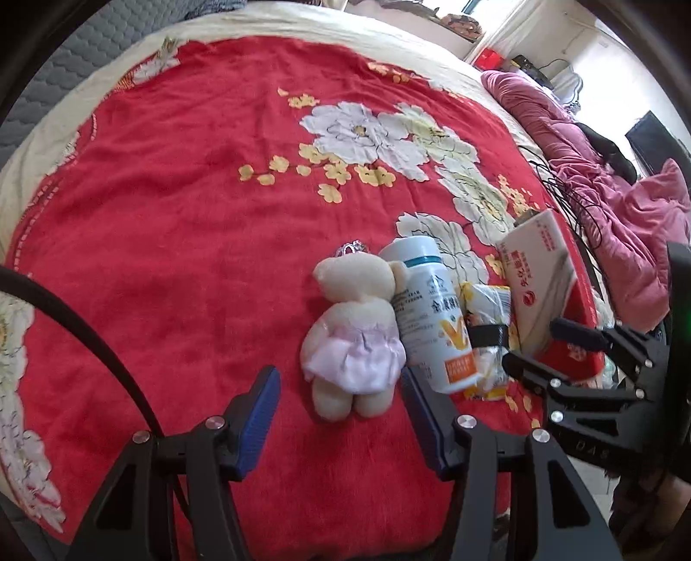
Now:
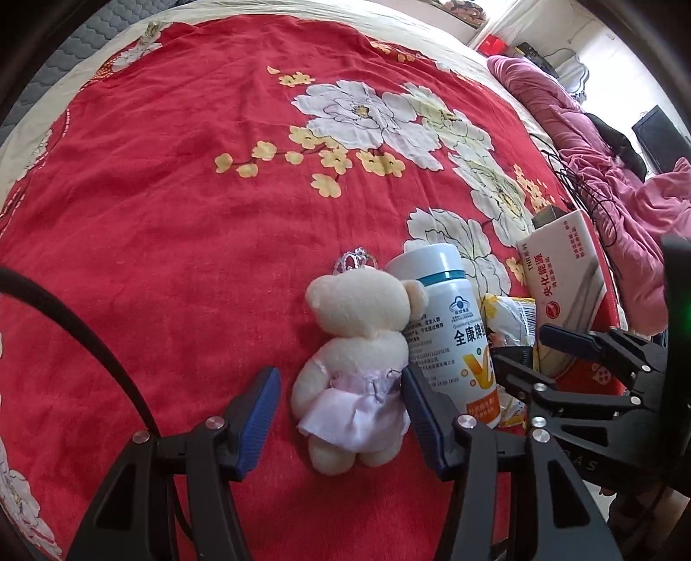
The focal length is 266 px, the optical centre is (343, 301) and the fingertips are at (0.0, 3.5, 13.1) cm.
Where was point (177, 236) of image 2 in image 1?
[212, 228]
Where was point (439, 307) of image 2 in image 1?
[419, 283]
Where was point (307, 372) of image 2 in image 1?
[313, 331]
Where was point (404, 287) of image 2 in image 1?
[389, 265]
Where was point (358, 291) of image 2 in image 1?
[352, 267]
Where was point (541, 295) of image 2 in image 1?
[518, 286]
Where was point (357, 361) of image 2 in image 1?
[351, 318]
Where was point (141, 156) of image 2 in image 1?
[174, 163]
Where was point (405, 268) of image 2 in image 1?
[392, 254]
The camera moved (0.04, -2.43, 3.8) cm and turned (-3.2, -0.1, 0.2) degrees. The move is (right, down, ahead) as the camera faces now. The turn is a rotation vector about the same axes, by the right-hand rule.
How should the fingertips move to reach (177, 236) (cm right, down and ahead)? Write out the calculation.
Match in image 1: (212, 228)
Lens distortion: too large to triangulate
Depth by eye ~ 12.9 cm
Right of the camera ~ -9.6 cm
Down from the camera ~ -3.8 cm
Offset = (right, down, depth) - fingertips = (-9.6, -3.8, 12.9) - (0.0, 3.5, 13.1) = (-9.6, -7.3, -0.2) cm
Between the fingers? no
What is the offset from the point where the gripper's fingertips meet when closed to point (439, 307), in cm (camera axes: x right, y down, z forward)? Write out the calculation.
Match in image 1: (419, 283)
Lens distortion: small
Without the rotation = (419, 283) rotated by (3.2, 0.1, -0.2) degrees = (420, 268)
Disparity in y = 268 - 307 = -39 px
Pixels from centre = 268 - 301 = -33 px
Depth = (focal length * move down - pixels from centre * move ahead) / disparity = (266 * (-2.43) - (-33) * 3.8) / (-39) = (-646.38 - (-125.4)) / (-39) = -520.98 / (-39) = 13.4 cm
Right of the camera ~ 5.1 cm
Down from the camera ~ 0.3 cm
Offset = (right, down, depth) - fingertips = (5.1, 0.3, 13.4) - (0.0, 3.5, 13.1) = (5.1, -3.2, 0.3) cm
Between the fingers? no
